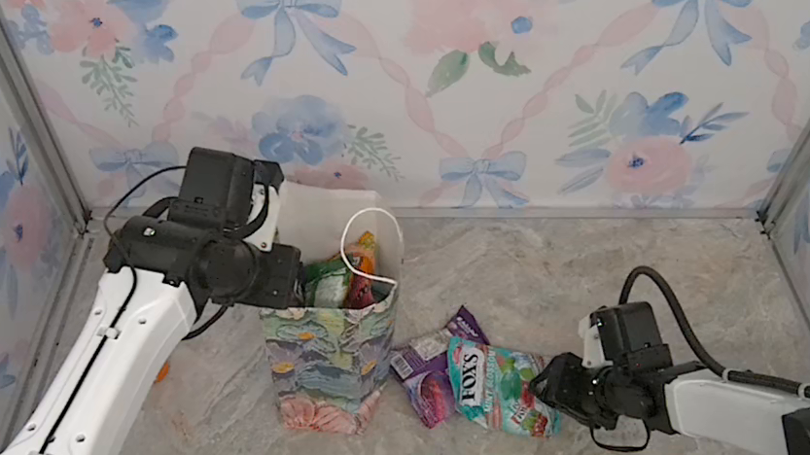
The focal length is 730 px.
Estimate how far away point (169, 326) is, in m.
0.532
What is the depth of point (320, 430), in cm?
97.3
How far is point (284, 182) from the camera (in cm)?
76.0
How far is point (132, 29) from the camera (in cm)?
100.9
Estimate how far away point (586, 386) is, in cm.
86.8
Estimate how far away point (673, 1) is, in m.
0.983
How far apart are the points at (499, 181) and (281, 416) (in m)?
0.551
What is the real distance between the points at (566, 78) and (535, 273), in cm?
30.1
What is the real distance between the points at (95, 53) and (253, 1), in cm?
24.8
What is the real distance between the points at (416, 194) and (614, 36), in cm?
40.2
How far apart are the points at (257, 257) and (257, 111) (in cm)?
48.1
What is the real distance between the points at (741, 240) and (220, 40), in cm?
88.2
